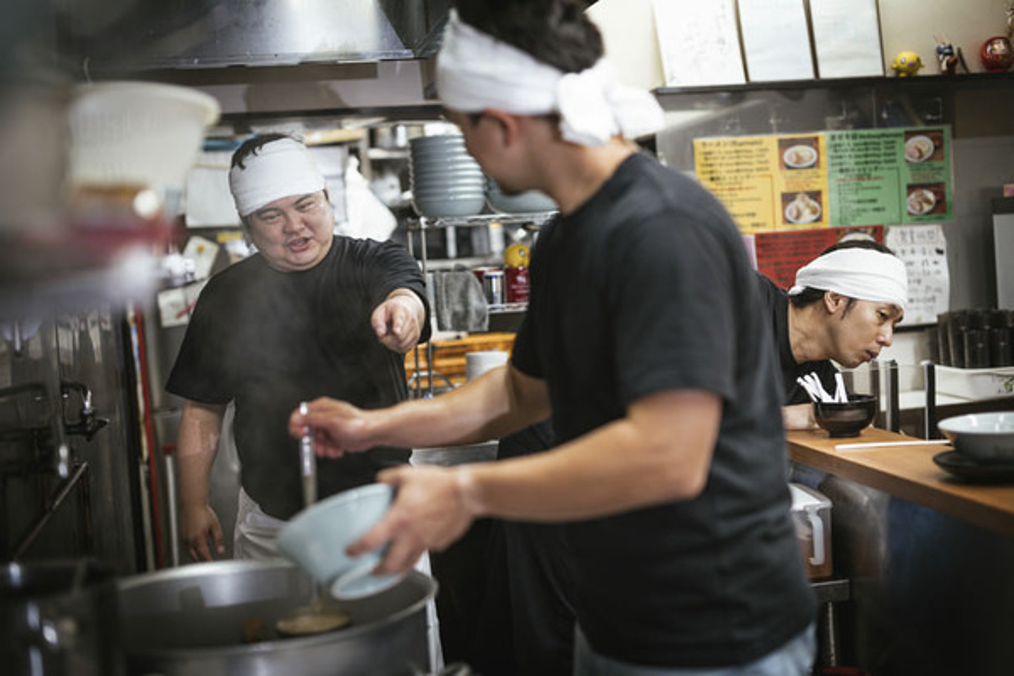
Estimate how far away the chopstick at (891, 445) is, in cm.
289.6
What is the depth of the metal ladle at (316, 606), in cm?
149.6
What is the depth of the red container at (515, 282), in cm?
471.5
